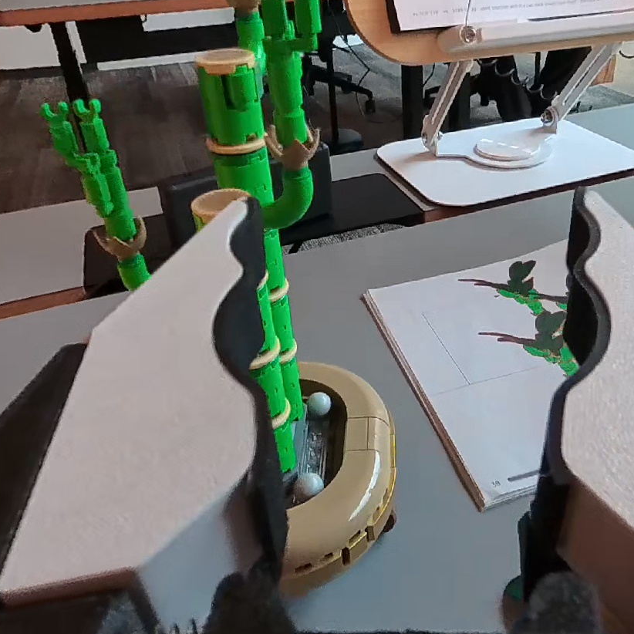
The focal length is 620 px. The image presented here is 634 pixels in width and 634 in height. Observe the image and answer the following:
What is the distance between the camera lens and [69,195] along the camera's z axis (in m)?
2.491

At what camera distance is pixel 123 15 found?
1.490m

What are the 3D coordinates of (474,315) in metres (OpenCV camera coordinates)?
(0.099, -0.003, 0.370)

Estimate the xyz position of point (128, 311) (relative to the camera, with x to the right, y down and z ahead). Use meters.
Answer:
(-0.028, -0.002, 0.104)

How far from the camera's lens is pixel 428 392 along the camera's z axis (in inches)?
12.64

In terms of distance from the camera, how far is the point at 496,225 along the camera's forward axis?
1.521ft

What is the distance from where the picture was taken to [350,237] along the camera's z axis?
493 millimetres

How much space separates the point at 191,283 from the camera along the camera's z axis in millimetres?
107

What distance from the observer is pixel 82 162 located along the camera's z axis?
0.176m

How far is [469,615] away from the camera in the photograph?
22.9 cm

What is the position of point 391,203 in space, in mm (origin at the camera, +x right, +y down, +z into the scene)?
(66, -99, 513)

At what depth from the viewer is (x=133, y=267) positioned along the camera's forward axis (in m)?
0.202
